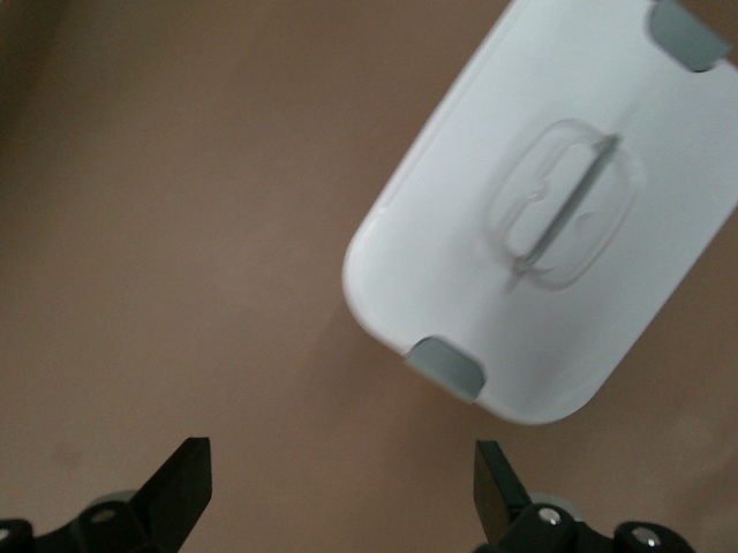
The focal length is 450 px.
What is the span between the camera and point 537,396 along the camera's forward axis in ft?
1.215

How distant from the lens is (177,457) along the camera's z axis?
0.133 m

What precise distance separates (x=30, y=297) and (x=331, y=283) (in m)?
0.329

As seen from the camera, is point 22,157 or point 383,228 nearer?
point 383,228

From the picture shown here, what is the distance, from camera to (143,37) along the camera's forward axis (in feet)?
1.493

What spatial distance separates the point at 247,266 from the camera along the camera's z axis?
19.29 inches

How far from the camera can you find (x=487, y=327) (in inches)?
14.14

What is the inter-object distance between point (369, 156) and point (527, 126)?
0.189 meters

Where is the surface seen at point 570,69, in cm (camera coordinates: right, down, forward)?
(14.7, -15.8, 33.0)

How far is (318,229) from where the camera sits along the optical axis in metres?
0.488

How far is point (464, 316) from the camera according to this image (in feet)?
1.172

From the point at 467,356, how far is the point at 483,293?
0.173 feet

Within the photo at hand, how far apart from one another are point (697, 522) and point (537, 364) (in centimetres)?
40.7

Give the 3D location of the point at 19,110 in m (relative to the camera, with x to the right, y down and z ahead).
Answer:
(-0.365, -0.177, 0.458)

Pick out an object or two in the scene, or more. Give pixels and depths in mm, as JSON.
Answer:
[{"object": "box", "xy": [461, 229], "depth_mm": 347}]

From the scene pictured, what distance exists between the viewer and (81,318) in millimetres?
489

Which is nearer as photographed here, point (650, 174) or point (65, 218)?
point (650, 174)
